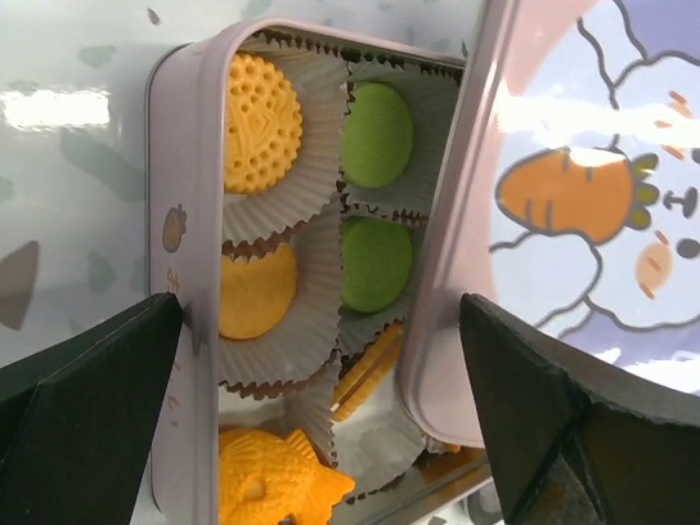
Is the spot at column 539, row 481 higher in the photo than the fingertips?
no
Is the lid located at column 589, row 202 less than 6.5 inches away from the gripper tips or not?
yes
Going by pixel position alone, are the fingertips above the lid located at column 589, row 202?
no
